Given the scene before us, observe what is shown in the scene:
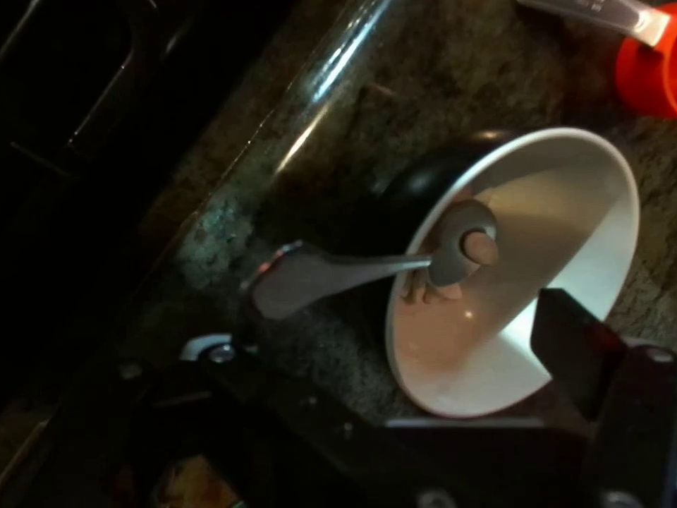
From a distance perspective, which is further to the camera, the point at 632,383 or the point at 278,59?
the point at 278,59

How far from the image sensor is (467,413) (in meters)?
0.205

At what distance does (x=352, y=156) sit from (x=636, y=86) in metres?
0.144

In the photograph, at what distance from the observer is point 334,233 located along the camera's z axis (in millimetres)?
225

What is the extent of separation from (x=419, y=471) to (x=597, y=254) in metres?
0.179

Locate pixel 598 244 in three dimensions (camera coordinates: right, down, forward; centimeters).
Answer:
(10.6, -0.4, 22.0)

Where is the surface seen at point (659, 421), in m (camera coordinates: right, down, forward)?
(0.054, 0.028, 0.092)

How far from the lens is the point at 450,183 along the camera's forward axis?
0.160 metres

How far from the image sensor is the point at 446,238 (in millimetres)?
223

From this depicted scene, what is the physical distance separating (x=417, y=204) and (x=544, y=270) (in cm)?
9.9

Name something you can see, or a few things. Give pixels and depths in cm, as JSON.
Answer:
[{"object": "spoon", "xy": [307, 281], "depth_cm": 11.2}]

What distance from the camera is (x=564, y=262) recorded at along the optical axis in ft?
0.759

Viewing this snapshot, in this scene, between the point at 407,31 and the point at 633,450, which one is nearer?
the point at 633,450

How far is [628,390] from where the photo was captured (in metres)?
0.102

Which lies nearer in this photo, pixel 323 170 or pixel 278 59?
pixel 323 170

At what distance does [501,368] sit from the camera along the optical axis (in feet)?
0.742

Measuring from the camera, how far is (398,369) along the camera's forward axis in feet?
0.585

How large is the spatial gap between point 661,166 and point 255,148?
246 mm
